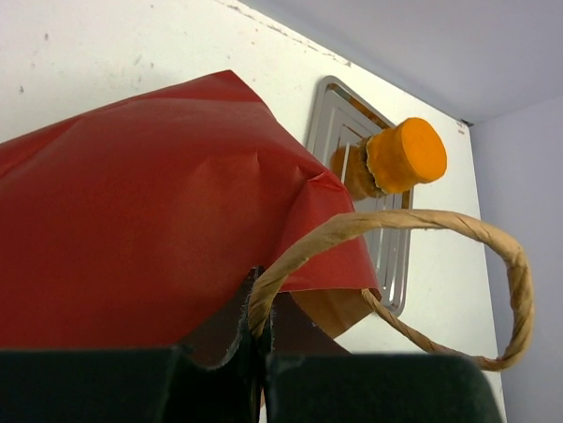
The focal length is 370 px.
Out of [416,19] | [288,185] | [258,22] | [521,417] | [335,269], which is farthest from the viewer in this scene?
[416,19]

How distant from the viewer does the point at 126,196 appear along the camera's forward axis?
0.171m

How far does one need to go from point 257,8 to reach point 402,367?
23.45 inches

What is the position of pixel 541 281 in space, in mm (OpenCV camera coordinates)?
(564, 152, 769)

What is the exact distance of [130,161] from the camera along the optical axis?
0.595 feet

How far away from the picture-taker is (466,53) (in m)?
0.662

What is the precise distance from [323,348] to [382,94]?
69.3 cm

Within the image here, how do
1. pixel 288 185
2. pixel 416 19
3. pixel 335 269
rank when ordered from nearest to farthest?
pixel 335 269, pixel 288 185, pixel 416 19

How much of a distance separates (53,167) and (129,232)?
0.057m

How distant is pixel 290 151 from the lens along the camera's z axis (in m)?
0.182

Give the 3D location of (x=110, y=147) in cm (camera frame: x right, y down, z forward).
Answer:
(-8.8, -3.3, 18.9)

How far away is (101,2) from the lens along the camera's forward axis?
0.393m

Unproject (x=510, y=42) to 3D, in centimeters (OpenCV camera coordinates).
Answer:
(40.6, -30.0, 62.9)

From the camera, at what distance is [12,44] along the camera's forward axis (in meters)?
0.335

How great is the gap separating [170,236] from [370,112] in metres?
0.551

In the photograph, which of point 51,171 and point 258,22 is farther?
point 258,22

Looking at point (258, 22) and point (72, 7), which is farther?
point (258, 22)

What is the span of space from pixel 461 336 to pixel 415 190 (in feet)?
0.994

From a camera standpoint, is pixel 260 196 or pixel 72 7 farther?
pixel 72 7

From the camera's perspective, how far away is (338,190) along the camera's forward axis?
16.9 centimetres

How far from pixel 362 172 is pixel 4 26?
484 millimetres

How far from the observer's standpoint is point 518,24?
0.588 meters

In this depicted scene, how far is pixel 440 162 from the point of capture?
59.5cm
